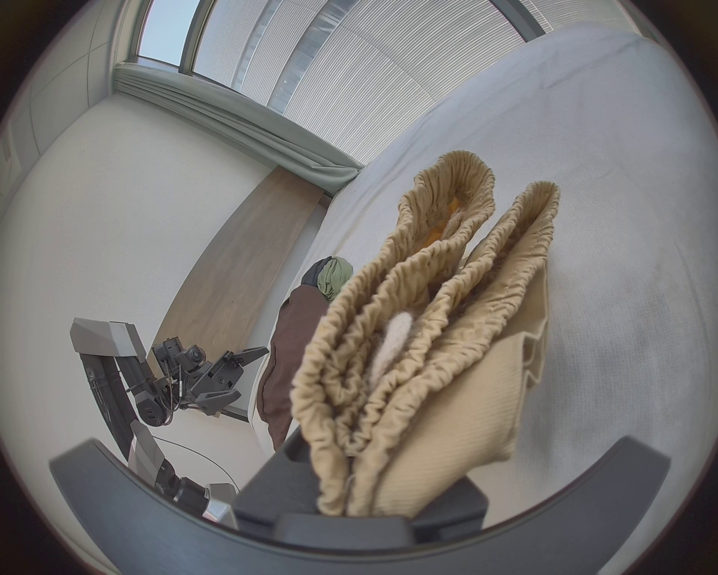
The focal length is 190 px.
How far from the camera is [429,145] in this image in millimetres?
470

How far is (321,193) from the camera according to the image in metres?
1.306

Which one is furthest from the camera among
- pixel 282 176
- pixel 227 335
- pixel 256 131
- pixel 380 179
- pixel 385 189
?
pixel 282 176

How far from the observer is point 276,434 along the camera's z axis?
374 mm

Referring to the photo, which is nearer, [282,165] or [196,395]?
[196,395]

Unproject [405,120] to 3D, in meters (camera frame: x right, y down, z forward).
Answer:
(0.274, -0.960, 0.878)

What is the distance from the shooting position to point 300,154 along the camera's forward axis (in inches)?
41.09

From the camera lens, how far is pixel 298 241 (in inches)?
44.11

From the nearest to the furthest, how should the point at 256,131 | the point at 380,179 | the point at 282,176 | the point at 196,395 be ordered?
the point at 196,395
the point at 380,179
the point at 256,131
the point at 282,176

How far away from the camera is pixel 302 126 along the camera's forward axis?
92.1 centimetres

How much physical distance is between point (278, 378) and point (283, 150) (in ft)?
4.111

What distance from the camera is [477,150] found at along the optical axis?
280 millimetres

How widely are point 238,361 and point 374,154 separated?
51.16 inches

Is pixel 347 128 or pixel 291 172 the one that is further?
pixel 291 172

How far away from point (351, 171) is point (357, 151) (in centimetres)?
14.2

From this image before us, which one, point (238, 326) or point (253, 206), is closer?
point (238, 326)

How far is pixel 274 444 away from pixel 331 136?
58.12 inches

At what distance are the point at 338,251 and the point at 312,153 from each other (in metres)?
0.867

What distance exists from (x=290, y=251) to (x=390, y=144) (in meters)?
0.819

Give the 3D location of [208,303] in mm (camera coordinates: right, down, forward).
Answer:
(-682, 67, 752)

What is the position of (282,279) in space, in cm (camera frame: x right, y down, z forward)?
(-40.3, -5.0, 100.7)

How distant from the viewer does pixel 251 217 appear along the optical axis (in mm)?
979

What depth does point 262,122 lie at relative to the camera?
2.870ft
